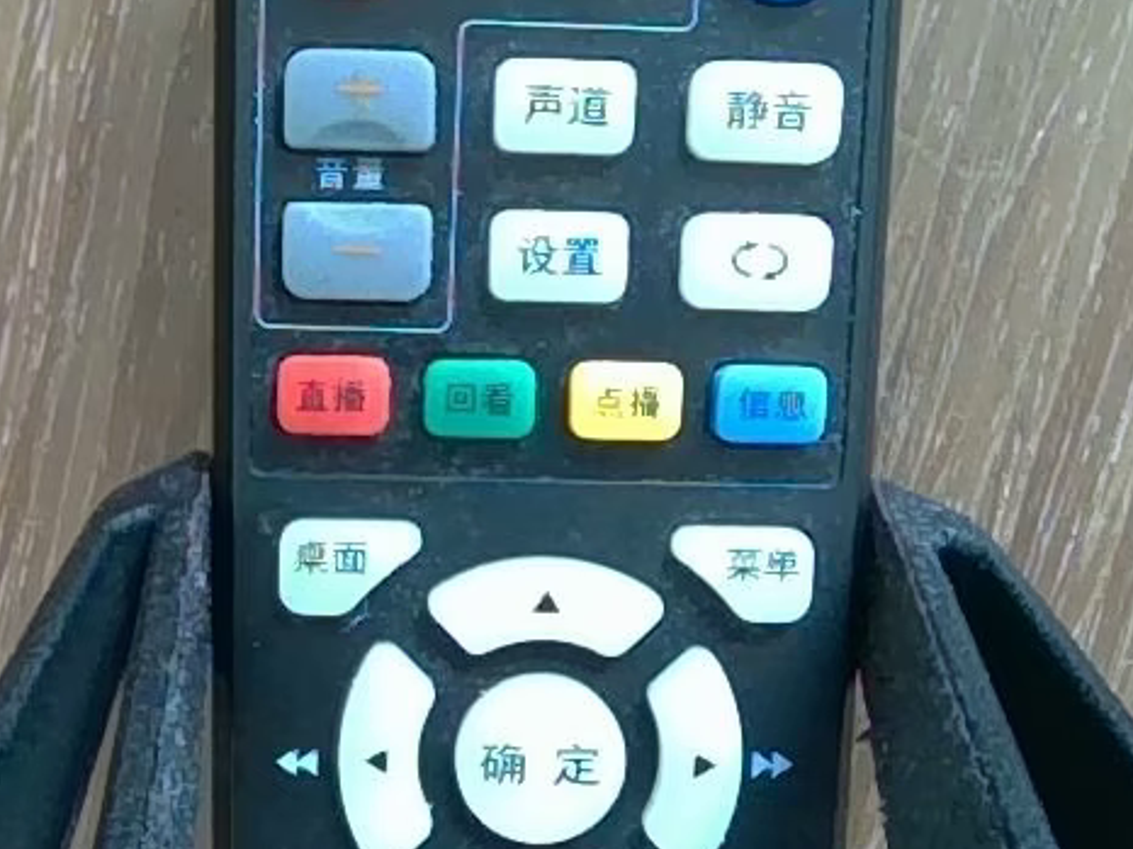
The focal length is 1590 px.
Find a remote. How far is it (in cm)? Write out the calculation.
Pixel: (550, 696)
Opposite edges: (221, 572), (846, 592)
Apparent span = √((846 - 221)² + (592 - 572)²) = 625 px
Physical span ≈ 4.5 cm
Depth = focal length · physical span / apparent span = 1590 · 4.5 / 625 = 11.4 cm
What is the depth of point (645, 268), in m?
0.111
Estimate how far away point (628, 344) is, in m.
0.112
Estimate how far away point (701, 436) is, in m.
0.113
